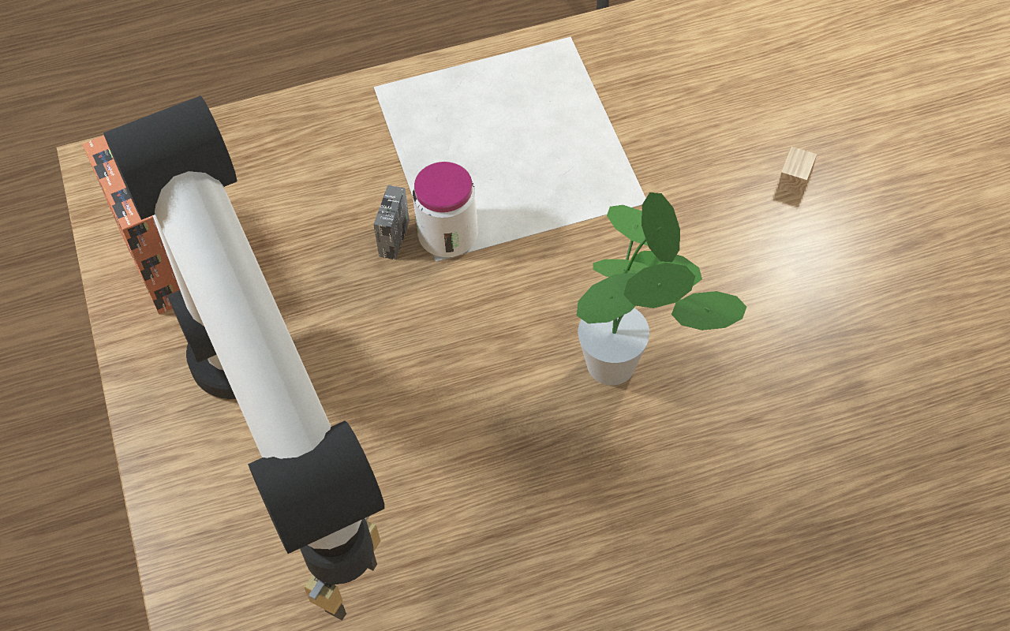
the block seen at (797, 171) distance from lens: 2.09 metres
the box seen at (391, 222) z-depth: 2.01 metres
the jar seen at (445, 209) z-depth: 1.97 metres
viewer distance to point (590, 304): 1.72 metres
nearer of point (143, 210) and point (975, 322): Point (143, 210)
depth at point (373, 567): 1.66 metres
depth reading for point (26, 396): 2.91 metres
